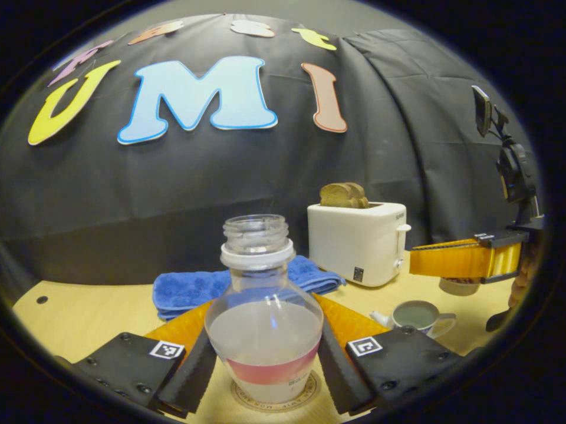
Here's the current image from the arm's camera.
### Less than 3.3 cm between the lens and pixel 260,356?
No

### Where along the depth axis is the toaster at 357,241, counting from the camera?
Maybe 34 cm.

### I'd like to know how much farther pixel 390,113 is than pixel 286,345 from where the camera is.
Around 53 cm, I think.

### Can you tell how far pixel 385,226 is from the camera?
The depth is 31 cm.

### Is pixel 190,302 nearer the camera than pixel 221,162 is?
Yes

